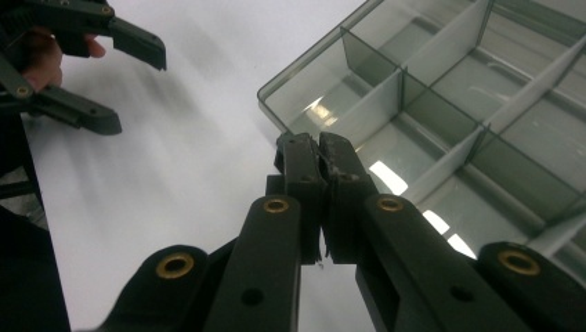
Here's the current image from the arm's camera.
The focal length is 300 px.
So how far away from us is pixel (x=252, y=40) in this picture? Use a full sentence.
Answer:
From the viewpoint of this photo, pixel (x=252, y=40) is 25.3 cm away.
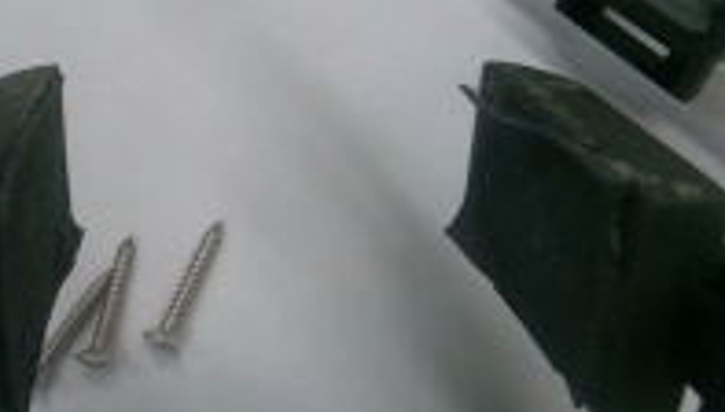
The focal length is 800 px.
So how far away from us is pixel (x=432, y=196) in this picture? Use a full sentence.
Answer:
From the viewpoint of this photo, pixel (x=432, y=196) is 13.9 cm away.
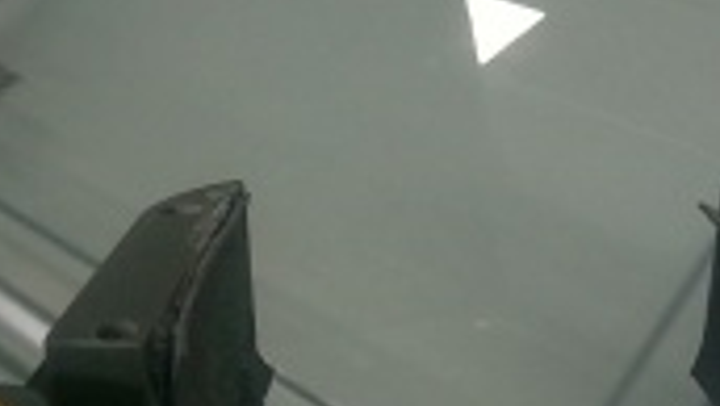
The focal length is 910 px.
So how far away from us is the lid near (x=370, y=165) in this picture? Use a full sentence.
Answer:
From the viewpoint of this photo, the lid near (x=370, y=165) is 17.7 cm away.
